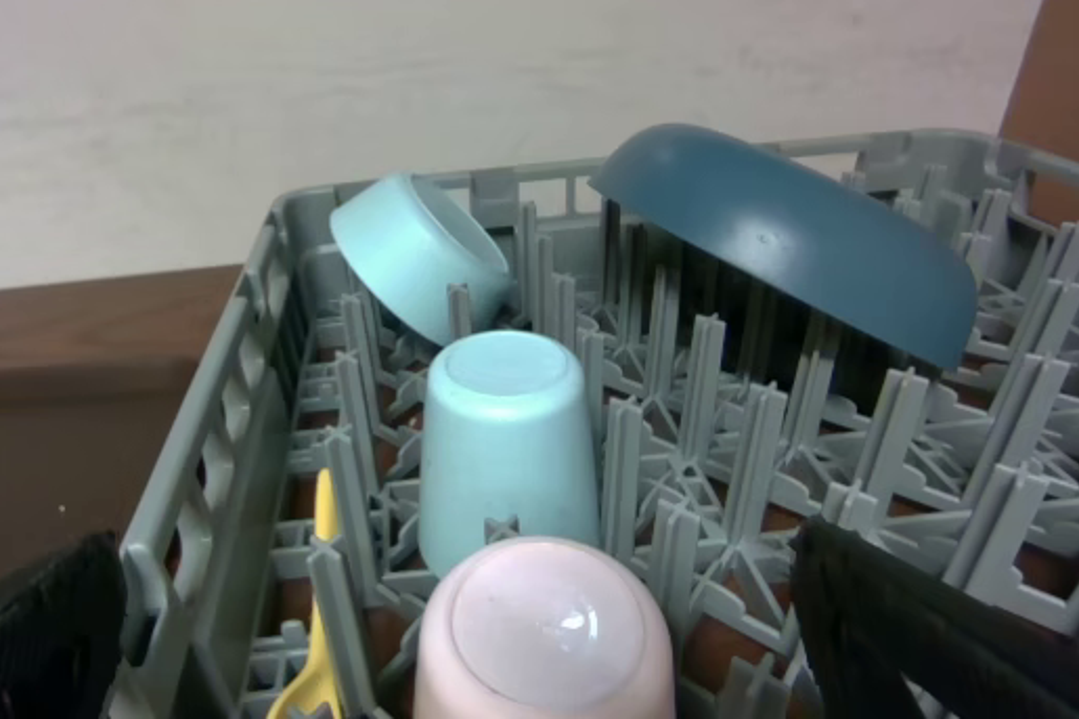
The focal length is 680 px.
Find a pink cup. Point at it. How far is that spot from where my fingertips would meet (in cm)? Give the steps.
Where the fingertips would meet: pixel (442, 588), depth ≈ 9.5 cm
Pink cup: pixel (545, 634), depth ≈ 15.2 cm
Forward = object depth - fingertip depth = 15.2 - 9.5 = 5.7 cm
Right of the fingertips ≈ 2.3 cm
Down from the fingertips ≈ 3.1 cm
Total distance = √(forward² + right² + down²) = √(5.7² + 2.3² + 3.1²) = 6.9 cm
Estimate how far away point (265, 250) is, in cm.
38.2
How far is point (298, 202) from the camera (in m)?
0.463
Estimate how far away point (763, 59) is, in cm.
58.0
